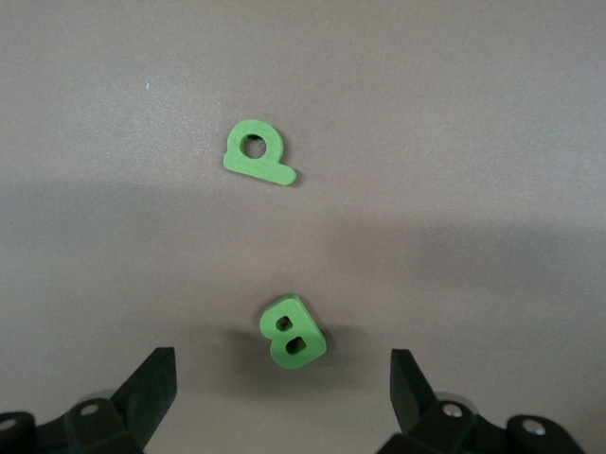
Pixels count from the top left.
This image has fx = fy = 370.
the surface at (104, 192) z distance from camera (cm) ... 17.5
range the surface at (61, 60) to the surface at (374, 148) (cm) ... 15.0
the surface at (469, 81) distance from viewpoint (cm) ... 15.9
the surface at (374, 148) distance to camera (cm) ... 16.5
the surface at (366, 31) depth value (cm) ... 15.9
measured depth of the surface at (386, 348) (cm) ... 17.6
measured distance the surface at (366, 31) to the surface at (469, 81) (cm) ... 5.0
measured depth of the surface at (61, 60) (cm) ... 16.8
